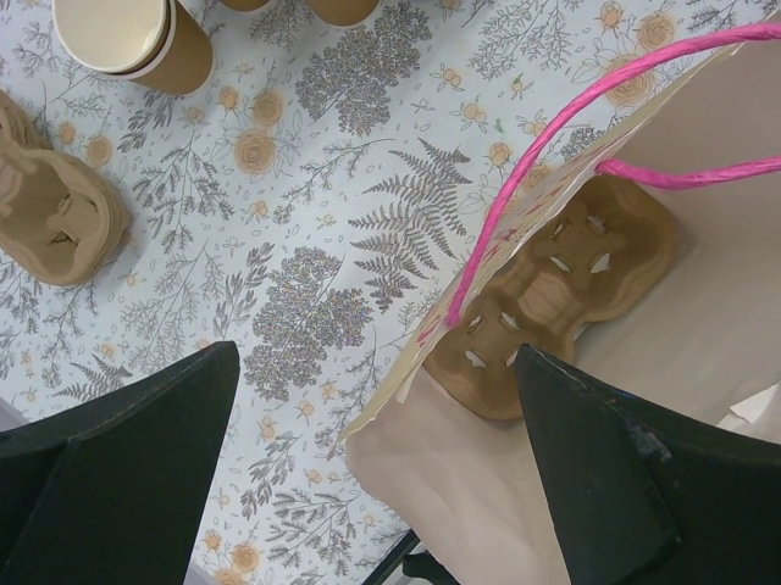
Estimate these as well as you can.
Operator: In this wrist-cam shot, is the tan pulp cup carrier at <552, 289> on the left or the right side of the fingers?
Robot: right
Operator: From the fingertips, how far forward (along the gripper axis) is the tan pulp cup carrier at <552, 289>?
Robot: 18 cm
